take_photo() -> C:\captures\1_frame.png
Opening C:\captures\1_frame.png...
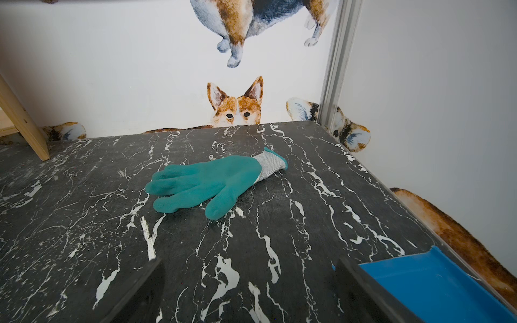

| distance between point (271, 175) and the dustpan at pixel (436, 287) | 228 millimetres. |
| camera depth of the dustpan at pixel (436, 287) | 181 millimetres. |
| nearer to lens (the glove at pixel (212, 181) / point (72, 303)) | Point (72, 303). |
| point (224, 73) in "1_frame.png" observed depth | 455 millimetres. |
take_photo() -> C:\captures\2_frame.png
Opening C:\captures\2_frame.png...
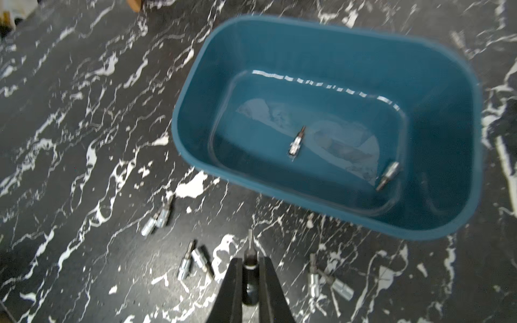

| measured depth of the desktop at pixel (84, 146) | 249 millimetres. |
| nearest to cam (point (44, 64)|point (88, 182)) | Point (88, 182). |
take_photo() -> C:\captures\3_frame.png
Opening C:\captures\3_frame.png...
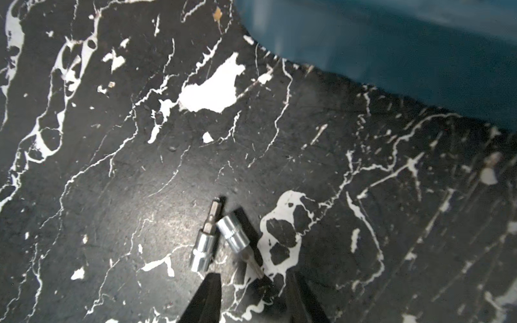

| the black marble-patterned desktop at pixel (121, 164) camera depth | 128 millimetres. |
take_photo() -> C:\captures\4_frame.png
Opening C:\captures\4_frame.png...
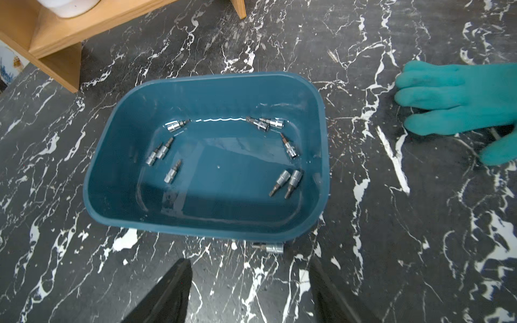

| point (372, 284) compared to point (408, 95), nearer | Point (372, 284). |
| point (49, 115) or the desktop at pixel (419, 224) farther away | Point (49, 115). |
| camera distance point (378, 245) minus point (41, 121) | -158 millimetres. |
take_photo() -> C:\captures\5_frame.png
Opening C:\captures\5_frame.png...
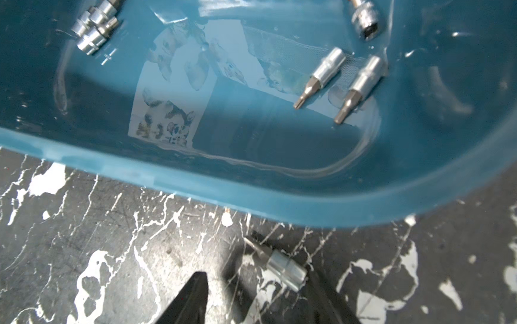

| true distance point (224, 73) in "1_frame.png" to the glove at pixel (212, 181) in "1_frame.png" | 292 millimetres. |
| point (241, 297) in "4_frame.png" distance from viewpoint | 187 millimetres. |
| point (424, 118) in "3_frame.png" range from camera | 106 millimetres. |
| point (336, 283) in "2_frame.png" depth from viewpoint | 173 millimetres. |
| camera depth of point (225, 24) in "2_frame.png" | 192 millimetres. |
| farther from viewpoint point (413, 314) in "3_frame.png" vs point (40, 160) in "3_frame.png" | Point (40, 160) in "3_frame.png". |
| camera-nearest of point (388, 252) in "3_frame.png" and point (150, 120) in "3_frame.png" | Point (388, 252) in "3_frame.png". |
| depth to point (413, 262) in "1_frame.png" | 200 millimetres. |
